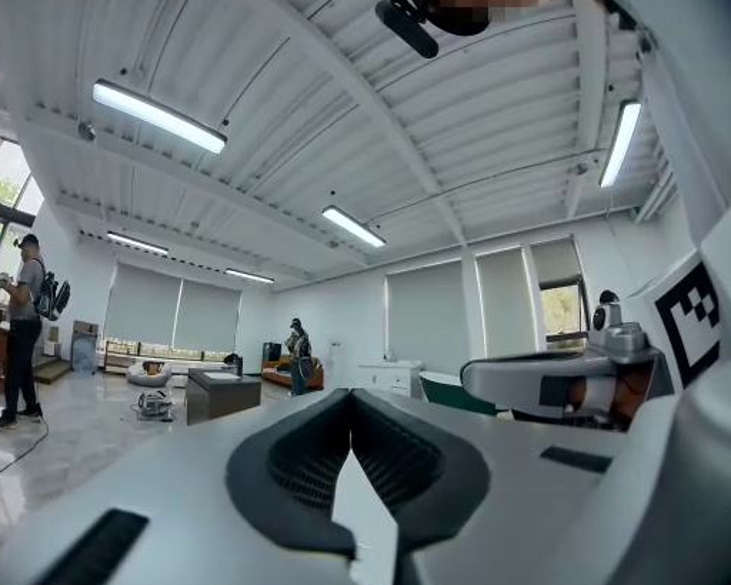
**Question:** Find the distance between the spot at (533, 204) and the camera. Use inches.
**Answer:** 102.9

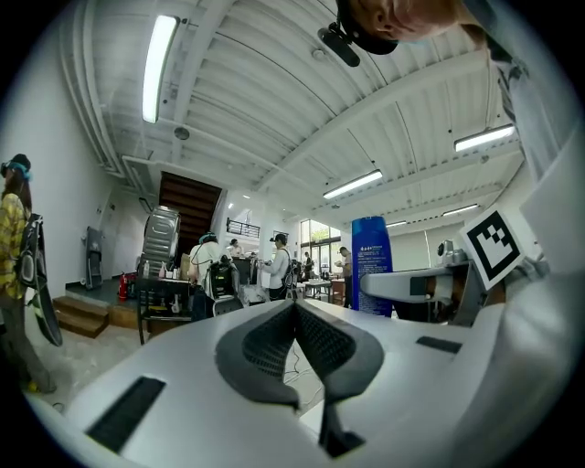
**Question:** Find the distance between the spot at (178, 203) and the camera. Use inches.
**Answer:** 103.6

